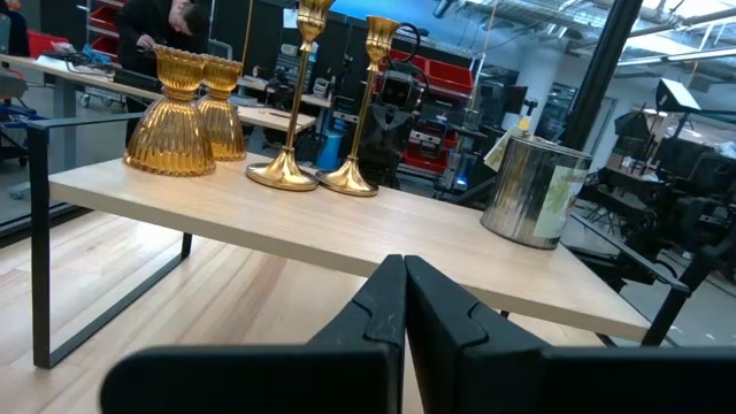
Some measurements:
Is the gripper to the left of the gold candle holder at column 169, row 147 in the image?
nope
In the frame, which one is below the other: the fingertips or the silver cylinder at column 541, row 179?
the fingertips
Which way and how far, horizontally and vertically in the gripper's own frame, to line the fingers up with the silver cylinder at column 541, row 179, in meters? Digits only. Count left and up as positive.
-0.138, -0.030
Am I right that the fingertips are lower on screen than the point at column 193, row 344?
nope
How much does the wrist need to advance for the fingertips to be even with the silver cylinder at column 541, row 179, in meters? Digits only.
0.218
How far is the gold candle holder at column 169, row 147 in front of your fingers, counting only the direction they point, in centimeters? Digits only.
19.0
